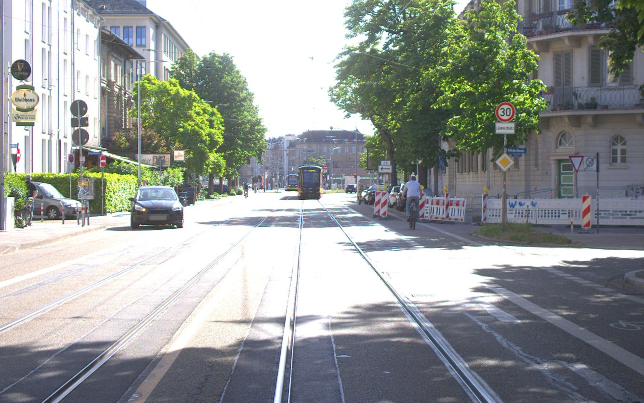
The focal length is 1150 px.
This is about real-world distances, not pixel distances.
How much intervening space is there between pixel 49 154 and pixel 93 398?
60.9 meters

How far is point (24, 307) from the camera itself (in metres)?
14.4

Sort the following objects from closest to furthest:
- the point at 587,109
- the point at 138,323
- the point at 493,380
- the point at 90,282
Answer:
the point at 493,380
the point at 138,323
the point at 90,282
the point at 587,109

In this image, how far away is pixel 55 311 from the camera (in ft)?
45.3

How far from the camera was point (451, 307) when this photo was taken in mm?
14480

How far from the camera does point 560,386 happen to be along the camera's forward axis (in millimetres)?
8864

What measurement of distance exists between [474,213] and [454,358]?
37.8 meters

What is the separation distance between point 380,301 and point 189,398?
712 cm

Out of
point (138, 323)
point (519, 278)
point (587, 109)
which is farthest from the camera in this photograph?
point (587, 109)

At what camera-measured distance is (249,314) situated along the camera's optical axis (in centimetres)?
1345

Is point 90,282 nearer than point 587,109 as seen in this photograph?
Yes

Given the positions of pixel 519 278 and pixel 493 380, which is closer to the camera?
pixel 493 380

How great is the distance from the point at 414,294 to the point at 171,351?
20.5 ft

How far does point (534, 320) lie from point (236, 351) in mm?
4093

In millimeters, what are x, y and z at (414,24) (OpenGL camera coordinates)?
(4762, 8674, -58161)

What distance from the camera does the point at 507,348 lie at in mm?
10781

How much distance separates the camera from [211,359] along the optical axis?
32.9 feet

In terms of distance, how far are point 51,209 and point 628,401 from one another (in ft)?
133

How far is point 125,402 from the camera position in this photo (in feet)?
26.3

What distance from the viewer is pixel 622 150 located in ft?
158

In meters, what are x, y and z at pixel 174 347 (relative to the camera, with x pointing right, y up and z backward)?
(-1.37, -1.40, -10.84)

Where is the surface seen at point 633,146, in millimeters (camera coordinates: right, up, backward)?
(13093, 2103, -47992)

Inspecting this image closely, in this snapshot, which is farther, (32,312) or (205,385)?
(32,312)
